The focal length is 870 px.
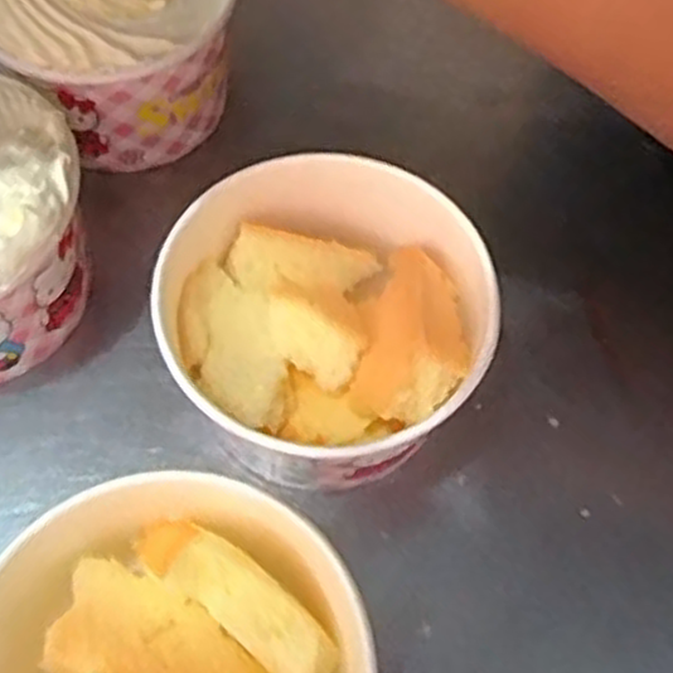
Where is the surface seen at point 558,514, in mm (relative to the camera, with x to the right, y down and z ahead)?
(60, 48, 239)

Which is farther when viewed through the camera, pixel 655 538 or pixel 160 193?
pixel 160 193

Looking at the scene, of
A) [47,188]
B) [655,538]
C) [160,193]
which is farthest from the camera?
[160,193]

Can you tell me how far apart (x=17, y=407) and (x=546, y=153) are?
18.9 cm

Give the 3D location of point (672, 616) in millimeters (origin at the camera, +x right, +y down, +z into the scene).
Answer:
(87, 72, 229)

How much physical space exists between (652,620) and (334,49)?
0.209m

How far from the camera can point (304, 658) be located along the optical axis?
186 millimetres

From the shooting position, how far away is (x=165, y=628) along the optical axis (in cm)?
19.0

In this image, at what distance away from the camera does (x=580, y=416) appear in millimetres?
252

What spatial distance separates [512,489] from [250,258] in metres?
0.095

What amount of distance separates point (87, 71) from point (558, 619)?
193mm

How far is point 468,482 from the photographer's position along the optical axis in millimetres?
240

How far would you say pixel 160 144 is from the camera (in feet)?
0.911

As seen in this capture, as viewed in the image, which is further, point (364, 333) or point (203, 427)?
point (203, 427)

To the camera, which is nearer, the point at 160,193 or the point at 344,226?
the point at 344,226

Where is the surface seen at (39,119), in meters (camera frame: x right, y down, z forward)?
(-0.078, -0.057, 0.226)

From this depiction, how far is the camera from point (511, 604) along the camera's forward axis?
22.7cm

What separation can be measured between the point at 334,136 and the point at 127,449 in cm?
13.4

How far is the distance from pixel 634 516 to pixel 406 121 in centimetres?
15.2

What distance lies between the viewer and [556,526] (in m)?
0.238

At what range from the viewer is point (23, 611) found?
0.187m

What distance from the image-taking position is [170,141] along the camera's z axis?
27.9 centimetres

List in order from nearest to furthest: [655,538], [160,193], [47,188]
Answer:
[47,188] → [655,538] → [160,193]
